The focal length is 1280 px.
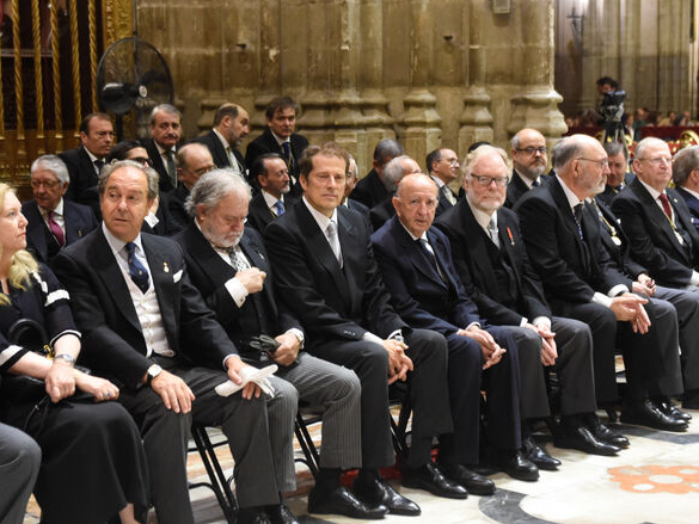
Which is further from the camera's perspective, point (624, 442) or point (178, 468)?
point (624, 442)

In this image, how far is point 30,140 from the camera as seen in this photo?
838 cm

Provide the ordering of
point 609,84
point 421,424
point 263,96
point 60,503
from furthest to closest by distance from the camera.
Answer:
point 609,84 > point 263,96 > point 421,424 > point 60,503

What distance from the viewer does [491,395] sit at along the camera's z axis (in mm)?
5293

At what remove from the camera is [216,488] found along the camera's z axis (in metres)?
4.50

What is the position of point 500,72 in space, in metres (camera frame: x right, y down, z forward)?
(1.14, -1.44, 9.73)

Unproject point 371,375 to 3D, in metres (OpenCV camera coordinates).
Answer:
(0.08, 0.43, 4.84)

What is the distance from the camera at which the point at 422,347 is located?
16.7 feet

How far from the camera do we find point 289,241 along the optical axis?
201 inches

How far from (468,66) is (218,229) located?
17.1ft

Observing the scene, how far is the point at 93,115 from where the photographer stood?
712 cm

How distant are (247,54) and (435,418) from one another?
4962mm

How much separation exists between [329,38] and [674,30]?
475 inches

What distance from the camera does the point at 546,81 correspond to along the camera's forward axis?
9.79 meters

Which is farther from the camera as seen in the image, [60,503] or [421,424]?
[421,424]

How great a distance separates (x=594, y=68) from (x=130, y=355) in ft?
55.0

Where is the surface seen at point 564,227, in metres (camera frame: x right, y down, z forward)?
(1.02, -0.16, 6.12)

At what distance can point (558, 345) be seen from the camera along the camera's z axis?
18.8 ft

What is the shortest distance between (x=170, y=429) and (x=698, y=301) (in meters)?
3.18

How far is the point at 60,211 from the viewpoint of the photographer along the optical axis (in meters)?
5.96

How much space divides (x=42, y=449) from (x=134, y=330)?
26.5 inches

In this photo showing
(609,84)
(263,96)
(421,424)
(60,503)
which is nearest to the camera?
(60,503)

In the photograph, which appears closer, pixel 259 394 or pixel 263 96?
pixel 259 394
